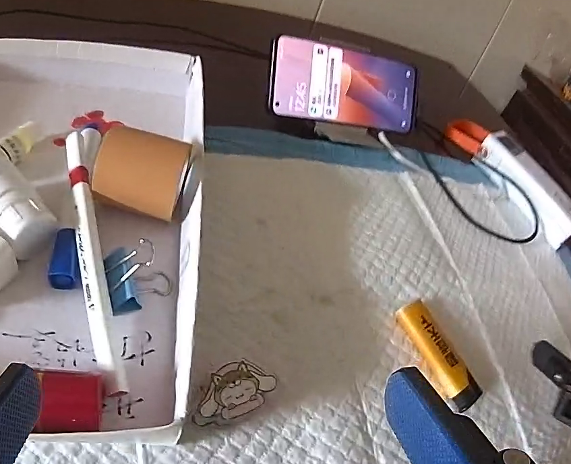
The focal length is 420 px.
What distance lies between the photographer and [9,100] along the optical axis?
0.900 ft

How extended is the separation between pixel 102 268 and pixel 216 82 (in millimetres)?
252

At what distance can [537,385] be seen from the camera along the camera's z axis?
0.26 metres

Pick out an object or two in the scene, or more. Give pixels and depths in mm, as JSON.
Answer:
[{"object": "small cartoon sticker", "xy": [235, 394], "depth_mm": 176}, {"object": "yellow lighter", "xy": [437, 351], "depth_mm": 235}, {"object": "tan tape roll", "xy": [141, 172], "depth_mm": 201}, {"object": "white cardboard tray", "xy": [195, 195], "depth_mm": 216}, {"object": "white marker", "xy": [90, 249], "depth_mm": 187}, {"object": "red cap", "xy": [70, 401], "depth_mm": 133}]

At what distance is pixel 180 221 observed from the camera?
0.24 m

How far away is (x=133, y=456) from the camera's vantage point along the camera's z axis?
5.98 inches

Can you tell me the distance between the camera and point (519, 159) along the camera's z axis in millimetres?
416

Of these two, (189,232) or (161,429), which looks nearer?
(161,429)

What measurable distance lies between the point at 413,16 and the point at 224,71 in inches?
18.46

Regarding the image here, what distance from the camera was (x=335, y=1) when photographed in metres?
0.63

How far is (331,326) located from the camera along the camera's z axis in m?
0.23

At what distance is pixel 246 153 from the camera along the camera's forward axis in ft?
1.04

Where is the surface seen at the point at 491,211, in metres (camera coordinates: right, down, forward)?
(0.215, -0.024, 0.394)

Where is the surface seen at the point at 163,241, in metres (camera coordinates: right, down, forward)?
(-0.070, 0.005, 0.231)

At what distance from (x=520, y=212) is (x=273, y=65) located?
0.31 m

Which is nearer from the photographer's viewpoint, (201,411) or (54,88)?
(201,411)

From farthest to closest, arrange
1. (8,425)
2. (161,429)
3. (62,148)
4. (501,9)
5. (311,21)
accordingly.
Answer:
1. (501,9)
2. (311,21)
3. (62,148)
4. (161,429)
5. (8,425)

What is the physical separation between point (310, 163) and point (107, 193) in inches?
7.00
